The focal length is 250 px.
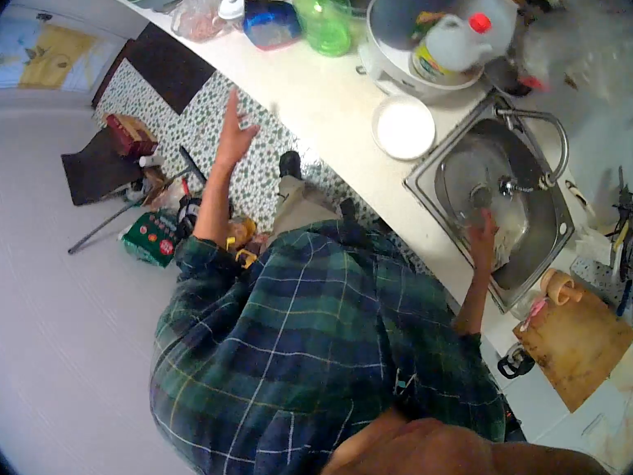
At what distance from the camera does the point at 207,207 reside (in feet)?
1.271

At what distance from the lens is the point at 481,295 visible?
44.6 cm

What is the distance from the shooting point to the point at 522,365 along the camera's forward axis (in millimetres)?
576

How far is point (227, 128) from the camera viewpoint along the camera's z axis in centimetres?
39.1

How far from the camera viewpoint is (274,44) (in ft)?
1.596

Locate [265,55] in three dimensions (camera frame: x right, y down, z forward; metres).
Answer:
(-0.132, -0.455, 0.507)

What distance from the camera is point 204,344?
196mm

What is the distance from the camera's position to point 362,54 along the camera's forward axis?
42.9 cm

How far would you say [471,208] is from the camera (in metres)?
0.736

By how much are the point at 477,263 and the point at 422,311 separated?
0.280 m

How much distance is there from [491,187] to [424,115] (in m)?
0.443

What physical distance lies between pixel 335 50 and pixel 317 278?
514 mm

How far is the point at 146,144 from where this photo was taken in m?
1.181

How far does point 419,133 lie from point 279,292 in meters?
0.429

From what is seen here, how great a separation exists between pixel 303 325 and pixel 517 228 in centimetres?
88.5

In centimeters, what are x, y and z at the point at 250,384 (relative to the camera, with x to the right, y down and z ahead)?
(-5.3, 11.7, 17.2)

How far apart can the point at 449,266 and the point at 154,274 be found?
105.1cm

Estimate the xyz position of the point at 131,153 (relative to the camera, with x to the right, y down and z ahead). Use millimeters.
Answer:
(-1023, -458, 1064)
